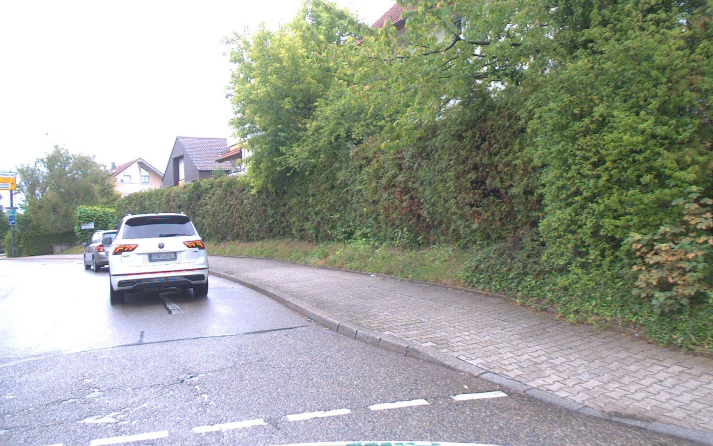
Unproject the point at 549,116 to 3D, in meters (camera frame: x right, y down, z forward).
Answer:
(2.32, -1.21, 7.43)

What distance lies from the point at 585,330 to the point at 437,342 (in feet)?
5.87

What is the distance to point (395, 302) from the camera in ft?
30.1

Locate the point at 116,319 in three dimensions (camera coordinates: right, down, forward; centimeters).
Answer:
(-400, 155, 975)

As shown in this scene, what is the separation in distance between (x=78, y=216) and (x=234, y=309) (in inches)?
1577

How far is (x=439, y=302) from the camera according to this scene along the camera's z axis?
8.89 metres

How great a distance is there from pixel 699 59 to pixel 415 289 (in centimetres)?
555

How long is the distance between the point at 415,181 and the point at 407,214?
2.52 ft

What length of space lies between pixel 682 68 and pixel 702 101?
803 mm

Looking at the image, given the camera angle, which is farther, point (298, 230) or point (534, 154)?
point (298, 230)

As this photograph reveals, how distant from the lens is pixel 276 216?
21567 millimetres

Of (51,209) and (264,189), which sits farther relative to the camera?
(51,209)

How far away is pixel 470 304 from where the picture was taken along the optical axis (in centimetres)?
852

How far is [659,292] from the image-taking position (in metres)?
6.45

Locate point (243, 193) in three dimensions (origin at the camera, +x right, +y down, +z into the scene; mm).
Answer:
(-4756, -979, 24060)

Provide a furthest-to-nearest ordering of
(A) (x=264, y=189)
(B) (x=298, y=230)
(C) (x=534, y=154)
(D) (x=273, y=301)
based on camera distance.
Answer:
(A) (x=264, y=189) → (B) (x=298, y=230) → (D) (x=273, y=301) → (C) (x=534, y=154)

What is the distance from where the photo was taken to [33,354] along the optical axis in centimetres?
693

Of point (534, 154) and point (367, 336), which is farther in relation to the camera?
point (534, 154)

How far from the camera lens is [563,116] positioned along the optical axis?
743 centimetres

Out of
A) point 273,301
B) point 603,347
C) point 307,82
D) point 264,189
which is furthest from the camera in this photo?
point 264,189

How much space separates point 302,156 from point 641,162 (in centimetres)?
1112

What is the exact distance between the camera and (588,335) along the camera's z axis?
678 cm

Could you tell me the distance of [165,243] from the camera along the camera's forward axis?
423 inches
